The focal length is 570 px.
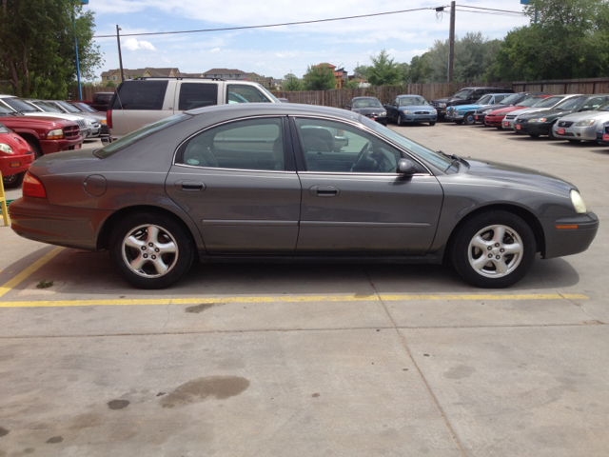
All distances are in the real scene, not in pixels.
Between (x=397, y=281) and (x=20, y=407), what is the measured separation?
3245 mm

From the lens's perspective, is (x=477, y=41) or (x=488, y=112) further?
(x=477, y=41)

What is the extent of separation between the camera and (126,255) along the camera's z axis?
190 inches

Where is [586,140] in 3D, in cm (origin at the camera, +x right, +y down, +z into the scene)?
(852, -266, 1716)

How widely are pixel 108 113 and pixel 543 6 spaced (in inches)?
1209

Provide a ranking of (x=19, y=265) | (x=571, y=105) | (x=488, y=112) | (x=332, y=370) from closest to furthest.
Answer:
(x=332, y=370) < (x=19, y=265) < (x=571, y=105) < (x=488, y=112)

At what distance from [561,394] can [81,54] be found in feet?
121

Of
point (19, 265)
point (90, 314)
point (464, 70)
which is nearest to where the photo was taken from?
point (90, 314)

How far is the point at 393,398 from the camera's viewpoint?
3.26 m

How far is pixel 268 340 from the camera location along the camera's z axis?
3.99 m

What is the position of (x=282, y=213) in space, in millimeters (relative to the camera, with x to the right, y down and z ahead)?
(-188, -124, 4766)

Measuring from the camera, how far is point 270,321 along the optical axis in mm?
4320

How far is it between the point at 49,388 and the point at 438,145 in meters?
16.2

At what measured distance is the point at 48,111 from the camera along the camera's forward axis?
15680mm

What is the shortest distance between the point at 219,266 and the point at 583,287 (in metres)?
3.42

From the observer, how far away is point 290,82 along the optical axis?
195ft

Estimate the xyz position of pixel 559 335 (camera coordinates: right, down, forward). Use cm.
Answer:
(185, 77, 411)

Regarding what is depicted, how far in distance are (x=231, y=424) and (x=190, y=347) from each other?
3.26ft

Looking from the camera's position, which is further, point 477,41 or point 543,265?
point 477,41

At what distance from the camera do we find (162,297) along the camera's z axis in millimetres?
4801

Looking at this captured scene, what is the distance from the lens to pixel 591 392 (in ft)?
10.9

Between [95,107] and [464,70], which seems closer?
[95,107]

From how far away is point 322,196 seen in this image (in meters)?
4.75
